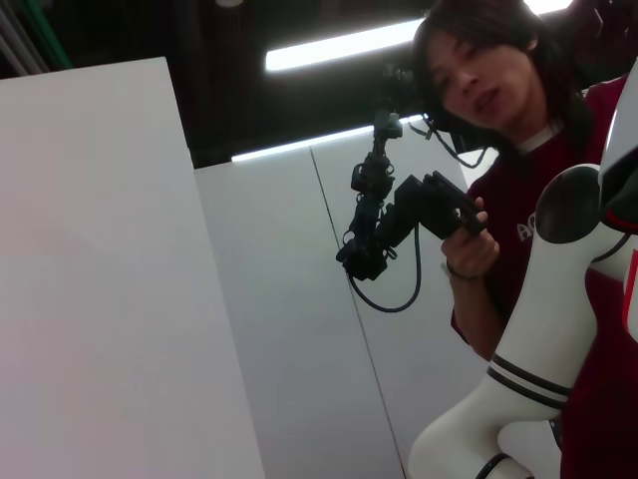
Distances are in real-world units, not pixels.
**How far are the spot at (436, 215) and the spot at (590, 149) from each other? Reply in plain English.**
Taking depth into account, the spot at (436, 215) and the spot at (590, 149) are 0.26m apart.

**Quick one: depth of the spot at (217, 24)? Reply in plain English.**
The spot at (217, 24) sits 3.75m from the camera.

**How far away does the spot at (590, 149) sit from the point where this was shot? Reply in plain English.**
The z-distance from the camera to the spot at (590, 149) is 0.91m.

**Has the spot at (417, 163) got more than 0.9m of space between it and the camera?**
yes

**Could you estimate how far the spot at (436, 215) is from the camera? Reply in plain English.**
The spot at (436, 215) has a depth from the camera of 0.87m.

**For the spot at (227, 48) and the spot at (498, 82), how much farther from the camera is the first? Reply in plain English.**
Taking the spot at (498, 82) as the reference, the spot at (227, 48) is farther away by 3.02m.

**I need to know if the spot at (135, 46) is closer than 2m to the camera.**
no

